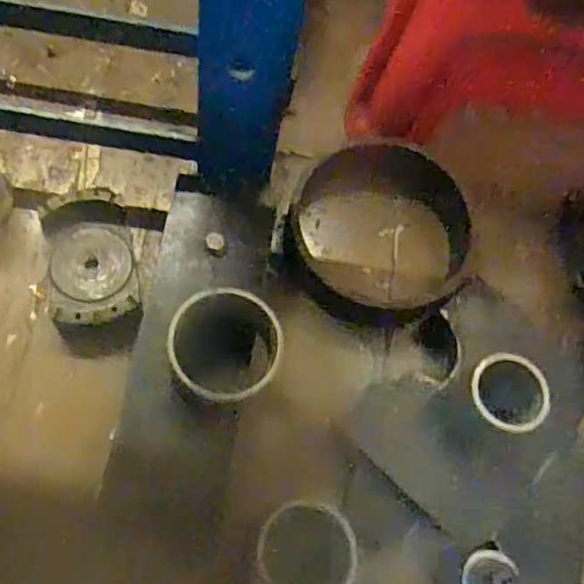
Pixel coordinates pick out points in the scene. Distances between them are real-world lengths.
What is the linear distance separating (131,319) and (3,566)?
0.229 metres

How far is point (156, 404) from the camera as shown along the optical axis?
54.8 centimetres

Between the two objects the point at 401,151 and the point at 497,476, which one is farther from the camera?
the point at 401,151

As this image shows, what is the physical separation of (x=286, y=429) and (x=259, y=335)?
0.298ft

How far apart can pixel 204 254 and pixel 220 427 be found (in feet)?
0.516

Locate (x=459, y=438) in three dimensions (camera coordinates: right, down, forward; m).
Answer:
(0.149, 0.133, 0.573)

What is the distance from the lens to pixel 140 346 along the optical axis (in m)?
0.561

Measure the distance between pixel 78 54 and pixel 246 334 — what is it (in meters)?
0.395

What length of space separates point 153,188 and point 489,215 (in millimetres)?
339

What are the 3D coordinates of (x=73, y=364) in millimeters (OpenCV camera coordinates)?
(-205, 68, 557)

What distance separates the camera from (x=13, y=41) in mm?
673

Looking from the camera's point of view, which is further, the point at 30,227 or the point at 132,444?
the point at 30,227

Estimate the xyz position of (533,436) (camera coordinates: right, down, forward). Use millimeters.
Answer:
(209, 128, 563)

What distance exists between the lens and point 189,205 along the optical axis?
575 mm

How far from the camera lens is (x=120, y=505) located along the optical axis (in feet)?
1.702

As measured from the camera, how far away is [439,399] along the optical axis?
0.578 meters

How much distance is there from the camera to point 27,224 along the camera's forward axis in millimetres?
592

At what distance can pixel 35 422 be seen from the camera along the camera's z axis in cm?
53.5

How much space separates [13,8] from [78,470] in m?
0.447

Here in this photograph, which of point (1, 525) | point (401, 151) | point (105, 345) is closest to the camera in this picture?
point (1, 525)

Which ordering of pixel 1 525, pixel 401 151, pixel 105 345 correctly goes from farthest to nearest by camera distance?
pixel 401 151 → pixel 105 345 → pixel 1 525

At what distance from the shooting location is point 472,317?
58.1cm

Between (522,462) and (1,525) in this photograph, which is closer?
(1,525)
